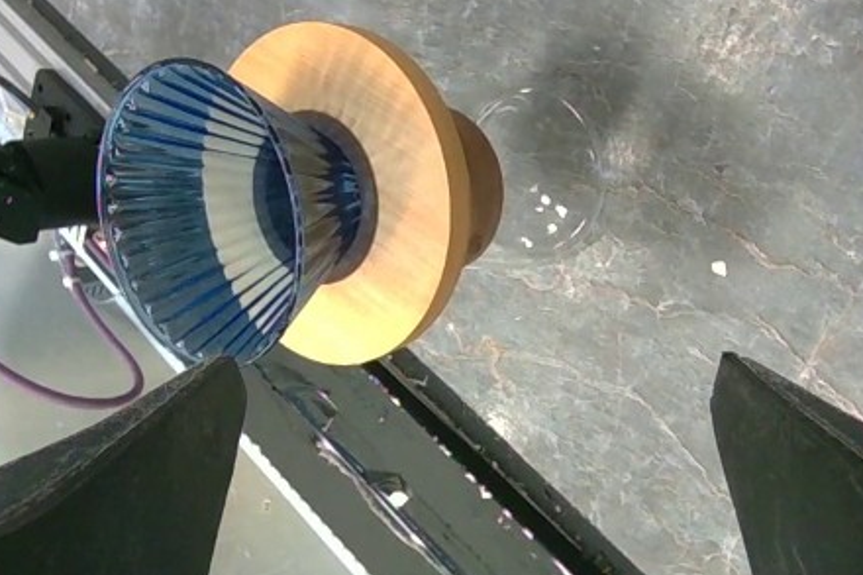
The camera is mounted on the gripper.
> does the gripper need to shift left to line up with the filter @ (232,177)
Return JSON.
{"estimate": true}
> Along the gripper's forward direction, how far do the fingertips have left to the filter @ (232,177), in inches? Return JSON.
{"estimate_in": 5.5}
